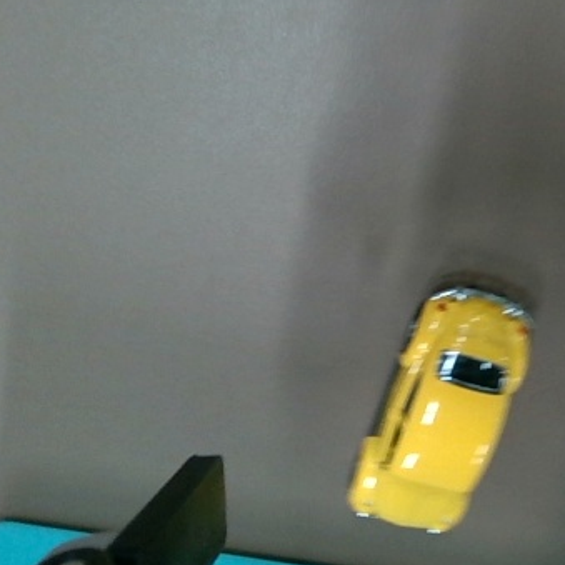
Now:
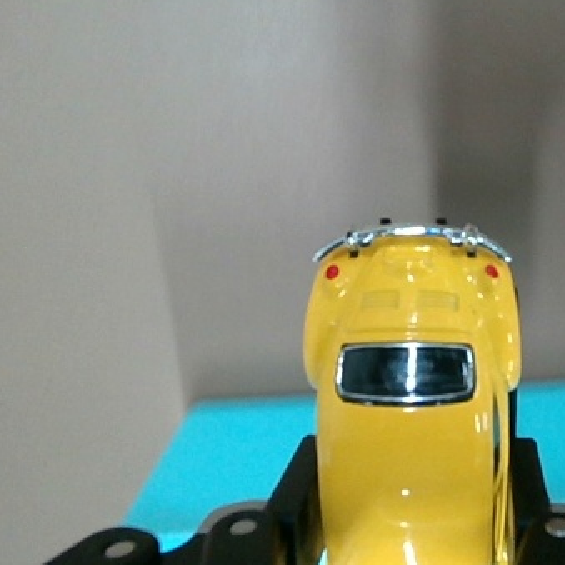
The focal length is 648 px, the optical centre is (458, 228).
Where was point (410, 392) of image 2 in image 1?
moved
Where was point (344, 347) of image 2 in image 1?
moved
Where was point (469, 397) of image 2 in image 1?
moved
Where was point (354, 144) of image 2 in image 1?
[290, 251]
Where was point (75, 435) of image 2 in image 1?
out of view
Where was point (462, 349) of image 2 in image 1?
moved
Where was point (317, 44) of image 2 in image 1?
[277, 125]
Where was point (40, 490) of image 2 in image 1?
out of view
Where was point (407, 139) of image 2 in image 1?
[356, 261]
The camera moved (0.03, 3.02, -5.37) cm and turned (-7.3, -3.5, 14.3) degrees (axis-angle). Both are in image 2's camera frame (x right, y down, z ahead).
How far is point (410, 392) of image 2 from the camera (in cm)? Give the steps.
Match in image 1: it moved, so can't triangulate
Depth by eye ≈ 11.6 cm
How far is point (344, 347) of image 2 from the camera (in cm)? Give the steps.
Match in image 1: it moved, so can't triangulate
Depth by eye ≈ 12.0 cm
